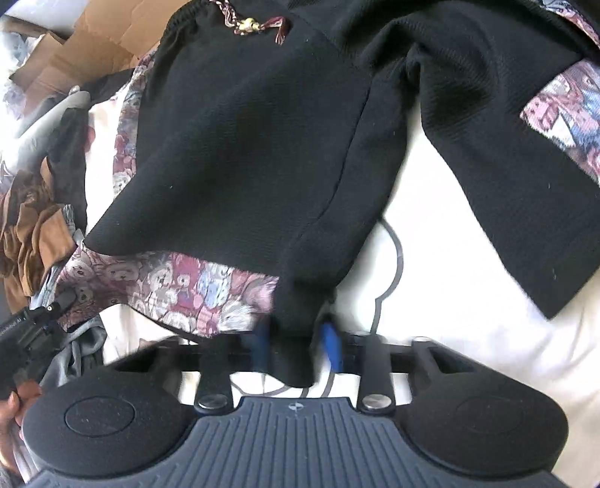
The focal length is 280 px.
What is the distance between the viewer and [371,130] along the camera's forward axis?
0.141m

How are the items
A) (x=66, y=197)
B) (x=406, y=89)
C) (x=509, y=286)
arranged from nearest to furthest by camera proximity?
(x=509, y=286)
(x=406, y=89)
(x=66, y=197)

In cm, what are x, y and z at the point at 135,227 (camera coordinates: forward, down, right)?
(17.8, -2.0, -12.2)

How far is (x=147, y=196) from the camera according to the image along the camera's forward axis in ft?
0.557

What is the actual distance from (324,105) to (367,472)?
0.179 meters

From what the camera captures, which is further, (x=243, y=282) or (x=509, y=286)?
(x=243, y=282)

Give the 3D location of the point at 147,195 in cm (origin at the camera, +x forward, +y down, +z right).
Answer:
(17.0, -4.1, -10.7)

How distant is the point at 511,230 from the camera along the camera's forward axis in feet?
0.335

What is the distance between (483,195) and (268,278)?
0.128 meters

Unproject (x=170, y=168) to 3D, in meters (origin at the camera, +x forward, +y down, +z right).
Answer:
(0.165, -0.058, -0.088)

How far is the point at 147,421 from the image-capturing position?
0.147 feet

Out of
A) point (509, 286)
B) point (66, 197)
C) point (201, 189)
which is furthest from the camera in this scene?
point (66, 197)

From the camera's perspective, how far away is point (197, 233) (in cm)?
18.7

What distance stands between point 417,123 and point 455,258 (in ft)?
0.254

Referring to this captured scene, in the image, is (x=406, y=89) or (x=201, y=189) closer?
(x=406, y=89)

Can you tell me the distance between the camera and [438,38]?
4.38 inches

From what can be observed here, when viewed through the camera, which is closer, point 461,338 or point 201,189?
point 461,338

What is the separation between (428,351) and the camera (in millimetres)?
78

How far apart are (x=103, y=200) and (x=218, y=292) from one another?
11.52 inches

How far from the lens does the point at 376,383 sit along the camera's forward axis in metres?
0.064

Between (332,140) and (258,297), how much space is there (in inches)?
4.14

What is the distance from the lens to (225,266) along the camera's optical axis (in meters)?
0.183

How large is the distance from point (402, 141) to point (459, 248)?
0.212 ft
